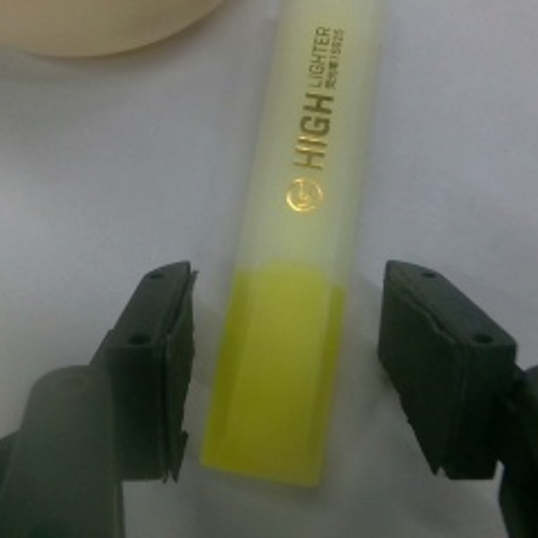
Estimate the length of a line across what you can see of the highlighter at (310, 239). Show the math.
True size ≈ 2.0 cm
Endpoints: (244, 231), (350, 245)
Apparent size = √((350 - 244)² + (245 - 231)²) = 107 px
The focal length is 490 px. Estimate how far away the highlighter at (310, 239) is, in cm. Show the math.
Distance from the camera = focal length · true size / apparent size = 490 · 2.0 / 107 = 9.2 cm
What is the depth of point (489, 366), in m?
0.065
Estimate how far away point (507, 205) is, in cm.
11.8
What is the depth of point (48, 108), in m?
0.124
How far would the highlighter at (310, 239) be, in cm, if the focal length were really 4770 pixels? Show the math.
Distance from the camera = focal length · true size / apparent size = 4770 · 2.0 / 107 = 89.2 cm
